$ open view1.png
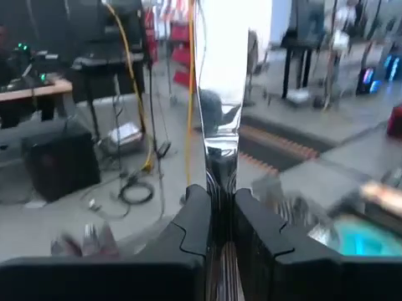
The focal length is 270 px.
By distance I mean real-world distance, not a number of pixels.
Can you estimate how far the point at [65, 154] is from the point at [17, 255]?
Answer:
0.76 metres.
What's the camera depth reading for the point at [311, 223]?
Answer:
0.36 metres.
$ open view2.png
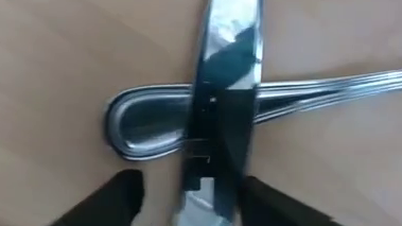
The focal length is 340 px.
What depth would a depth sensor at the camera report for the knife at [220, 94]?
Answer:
0.10 metres.
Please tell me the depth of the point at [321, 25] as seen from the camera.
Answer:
0.10 metres.
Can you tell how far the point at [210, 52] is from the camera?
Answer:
0.09 metres.
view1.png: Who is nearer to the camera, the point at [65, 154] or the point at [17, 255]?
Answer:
The point at [17, 255].
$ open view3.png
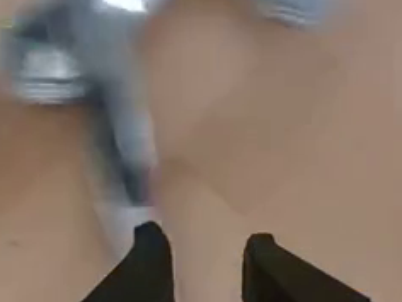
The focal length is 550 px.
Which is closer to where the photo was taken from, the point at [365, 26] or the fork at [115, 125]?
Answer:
The fork at [115, 125].
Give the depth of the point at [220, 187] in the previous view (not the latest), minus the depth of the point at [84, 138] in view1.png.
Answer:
-2.03 metres.
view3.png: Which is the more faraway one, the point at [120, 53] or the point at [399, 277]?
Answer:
The point at [399, 277].
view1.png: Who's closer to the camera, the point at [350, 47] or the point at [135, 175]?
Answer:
The point at [135, 175].
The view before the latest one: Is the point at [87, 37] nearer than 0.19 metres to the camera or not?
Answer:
Yes.
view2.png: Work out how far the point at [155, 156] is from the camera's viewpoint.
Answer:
0.09 metres.
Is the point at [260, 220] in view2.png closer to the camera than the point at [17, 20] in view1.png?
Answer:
Yes.
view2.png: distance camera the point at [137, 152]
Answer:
0.09 metres.
